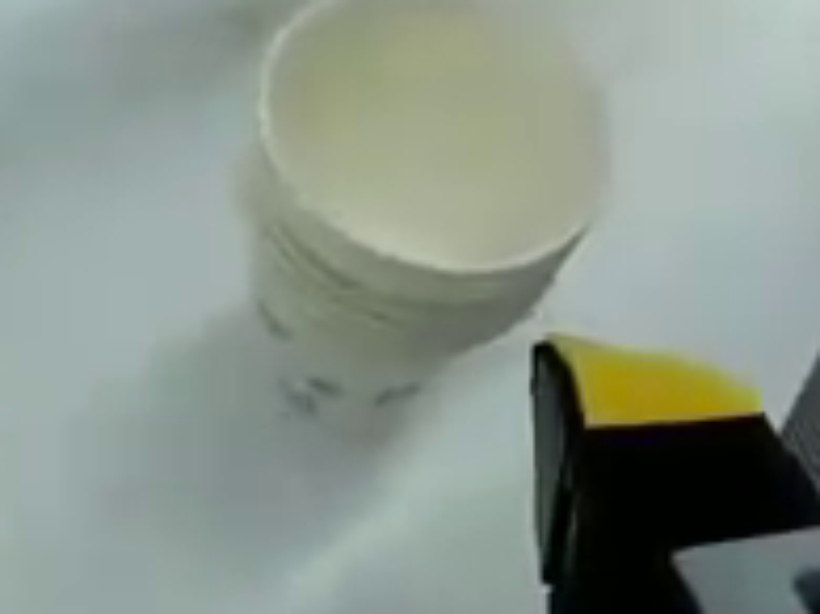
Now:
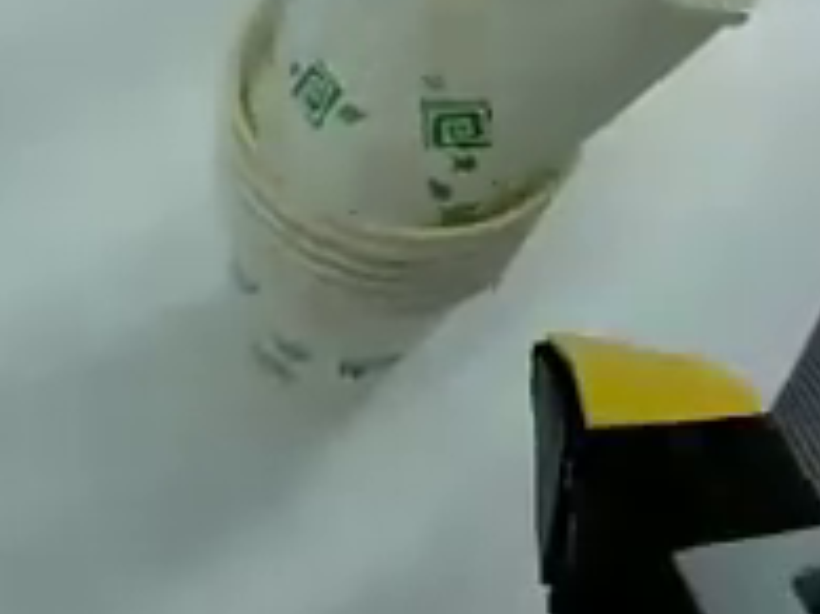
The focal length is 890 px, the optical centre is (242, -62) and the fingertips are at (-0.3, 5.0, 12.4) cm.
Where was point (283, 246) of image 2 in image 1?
[306, 282]
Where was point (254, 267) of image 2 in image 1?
[278, 304]
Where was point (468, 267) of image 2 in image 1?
[487, 302]
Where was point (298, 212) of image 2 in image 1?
[320, 246]
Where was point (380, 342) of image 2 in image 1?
[401, 374]
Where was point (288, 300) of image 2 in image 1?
[310, 335]
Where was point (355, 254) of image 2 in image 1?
[376, 289]
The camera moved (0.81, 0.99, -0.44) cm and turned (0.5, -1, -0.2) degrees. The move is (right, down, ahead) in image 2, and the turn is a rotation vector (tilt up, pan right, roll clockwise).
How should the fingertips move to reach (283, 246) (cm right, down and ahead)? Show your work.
In image 1: (306, 282)
Lens distortion: too large to triangulate
Depth by eye ≈ 18.1 cm
Right of the camera ≈ 0.9 cm
Down from the camera ≈ 6.5 cm
From the fingertips = (right, down, depth) − fingertips = (0.9, 6.5, 18.1) − (-0.3, 5.0, 12.4) = (1.2, 1.5, 5.7) cm
Between the fingers? no
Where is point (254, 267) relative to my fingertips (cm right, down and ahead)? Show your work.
In image 1: (278, 304)
Lens distortion: too large to triangulate
Depth by eye ≈ 19.6 cm
Right of the camera ≈ 0.3 cm
Down from the camera ≈ 7.6 cm
From the fingertips = (right, down, depth) − fingertips = (0.3, 7.6, 19.6) − (-0.3, 5.0, 12.4) = (0.6, 2.6, 7.2) cm
Between the fingers? no
